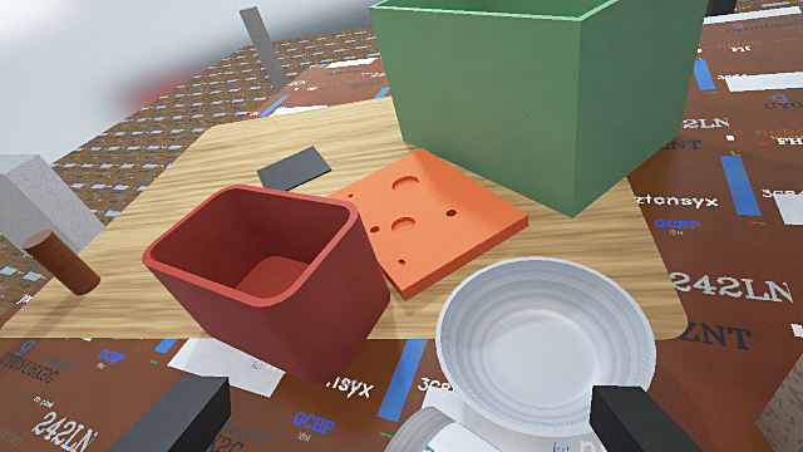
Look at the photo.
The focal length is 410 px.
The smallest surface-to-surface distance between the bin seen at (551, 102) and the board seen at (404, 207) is 1.0 centimetres.
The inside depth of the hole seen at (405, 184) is 0.5 centimetres.
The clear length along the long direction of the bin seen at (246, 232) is 13.9 centimetres.
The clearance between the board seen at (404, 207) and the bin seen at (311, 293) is 0.4 centimetres.
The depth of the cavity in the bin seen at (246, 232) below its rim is 8.0 centimetres.
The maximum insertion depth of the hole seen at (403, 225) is 0.5 centimetres.
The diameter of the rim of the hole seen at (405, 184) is 2.8 centimetres.
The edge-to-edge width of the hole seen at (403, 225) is 2.3 centimetres.
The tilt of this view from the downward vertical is 51 deg.
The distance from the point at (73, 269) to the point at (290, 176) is 24.1 centimetres.
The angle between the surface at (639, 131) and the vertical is 0 deg.
